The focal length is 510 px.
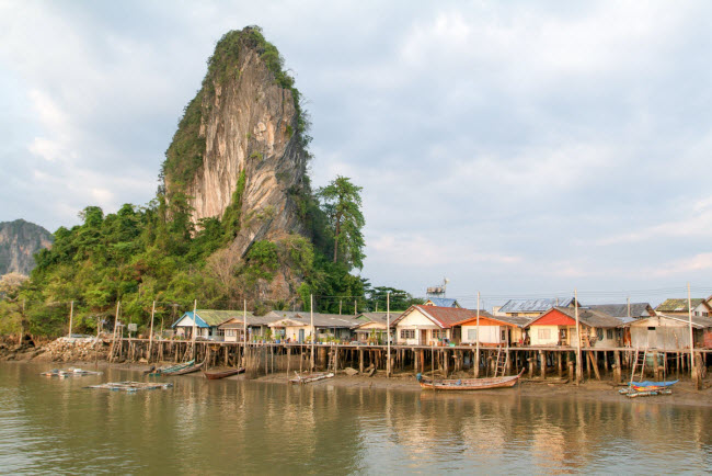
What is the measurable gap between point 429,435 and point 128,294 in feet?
155

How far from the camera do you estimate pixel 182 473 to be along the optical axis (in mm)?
16078

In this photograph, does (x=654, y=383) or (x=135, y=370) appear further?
(x=135, y=370)

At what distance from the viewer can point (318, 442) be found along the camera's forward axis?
66.2 ft

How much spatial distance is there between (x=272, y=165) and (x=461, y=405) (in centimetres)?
4434

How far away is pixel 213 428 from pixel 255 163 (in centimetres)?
4676

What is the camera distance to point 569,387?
30.6 meters

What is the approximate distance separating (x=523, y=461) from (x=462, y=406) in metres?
9.92

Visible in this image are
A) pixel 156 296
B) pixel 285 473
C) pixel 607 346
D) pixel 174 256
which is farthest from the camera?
pixel 174 256

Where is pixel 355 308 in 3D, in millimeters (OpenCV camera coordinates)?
(-67, 8647, 62125)

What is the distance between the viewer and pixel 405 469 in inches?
659

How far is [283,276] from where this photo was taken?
198 feet

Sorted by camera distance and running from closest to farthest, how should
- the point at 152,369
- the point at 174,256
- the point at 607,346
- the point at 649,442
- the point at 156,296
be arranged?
the point at 649,442 → the point at 607,346 → the point at 152,369 → the point at 156,296 → the point at 174,256

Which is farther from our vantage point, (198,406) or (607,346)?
(607,346)

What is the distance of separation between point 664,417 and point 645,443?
5.61 meters

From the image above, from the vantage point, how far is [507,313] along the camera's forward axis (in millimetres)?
48688

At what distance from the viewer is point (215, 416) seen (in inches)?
993

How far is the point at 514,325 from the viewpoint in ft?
119

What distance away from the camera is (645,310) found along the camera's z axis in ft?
156

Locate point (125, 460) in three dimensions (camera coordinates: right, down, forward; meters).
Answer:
(-7.96, 7.66, 17.53)

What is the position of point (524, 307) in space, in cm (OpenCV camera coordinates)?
(1597, 661, 4822)

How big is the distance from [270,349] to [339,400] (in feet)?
46.1
